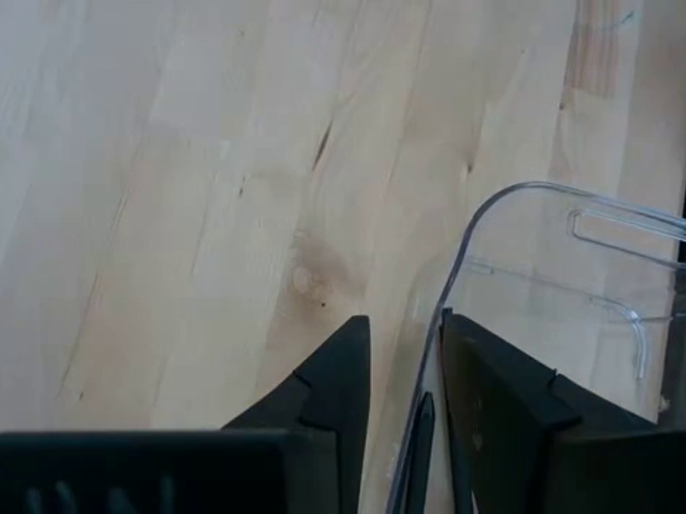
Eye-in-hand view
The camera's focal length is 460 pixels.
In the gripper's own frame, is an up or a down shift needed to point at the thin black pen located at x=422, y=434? Shift down.
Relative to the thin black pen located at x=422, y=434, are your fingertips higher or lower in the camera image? The fingertips are higher in the camera image.
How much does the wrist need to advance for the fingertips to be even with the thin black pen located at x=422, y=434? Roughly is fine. 11 centimeters along the approach axis.
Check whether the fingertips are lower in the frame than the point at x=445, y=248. Yes.
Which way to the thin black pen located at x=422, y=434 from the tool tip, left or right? Right, no doubt.
